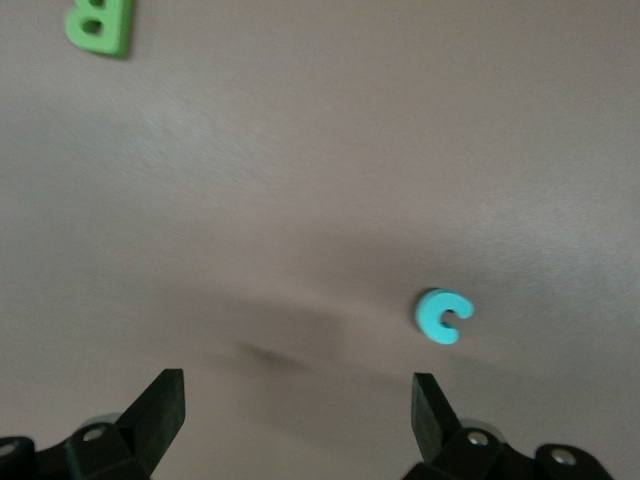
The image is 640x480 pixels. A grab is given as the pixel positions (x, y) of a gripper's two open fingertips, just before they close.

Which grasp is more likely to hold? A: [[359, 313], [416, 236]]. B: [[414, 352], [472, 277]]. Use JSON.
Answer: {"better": "B", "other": "misses"}

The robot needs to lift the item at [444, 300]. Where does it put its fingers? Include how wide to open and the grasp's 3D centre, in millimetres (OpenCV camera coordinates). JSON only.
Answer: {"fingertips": [[407, 348], [472, 275]], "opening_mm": 46, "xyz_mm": [56, 32, 185]}

